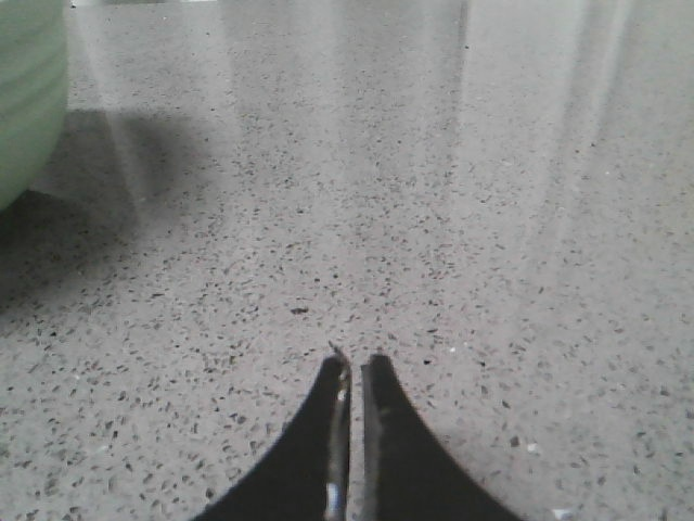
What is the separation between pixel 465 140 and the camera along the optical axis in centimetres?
29.4

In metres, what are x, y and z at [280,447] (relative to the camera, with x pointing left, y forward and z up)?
(0.011, 0.079, -0.030)

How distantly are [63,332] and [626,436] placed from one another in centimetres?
17.9

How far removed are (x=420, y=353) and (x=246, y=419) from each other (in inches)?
2.27

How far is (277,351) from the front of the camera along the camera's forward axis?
17.4 cm

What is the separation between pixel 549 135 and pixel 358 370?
0.778 ft

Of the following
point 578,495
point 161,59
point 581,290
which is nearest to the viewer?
point 578,495

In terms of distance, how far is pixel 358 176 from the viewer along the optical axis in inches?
10.44

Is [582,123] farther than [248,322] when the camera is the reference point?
Yes

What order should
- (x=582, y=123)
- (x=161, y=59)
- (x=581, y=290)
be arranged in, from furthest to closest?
(x=161, y=59) > (x=582, y=123) > (x=581, y=290)

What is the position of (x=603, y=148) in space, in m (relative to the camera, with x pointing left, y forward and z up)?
(-0.133, 0.282, 0.053)

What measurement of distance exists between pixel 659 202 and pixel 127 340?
0.745 feet

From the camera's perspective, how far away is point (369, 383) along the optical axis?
9.9 cm

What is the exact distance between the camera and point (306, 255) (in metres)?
0.214

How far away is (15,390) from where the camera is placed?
6.48 inches

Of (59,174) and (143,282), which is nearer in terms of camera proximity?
(143,282)

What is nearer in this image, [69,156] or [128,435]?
[128,435]

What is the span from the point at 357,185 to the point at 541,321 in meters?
0.113

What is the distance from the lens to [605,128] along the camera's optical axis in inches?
11.84

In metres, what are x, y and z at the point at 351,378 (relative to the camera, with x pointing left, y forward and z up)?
(0.000, 0.101, -0.025)

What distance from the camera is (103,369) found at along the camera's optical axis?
170 mm

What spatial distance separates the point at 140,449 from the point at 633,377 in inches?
5.70

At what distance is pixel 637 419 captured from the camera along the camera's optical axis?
0.150 meters
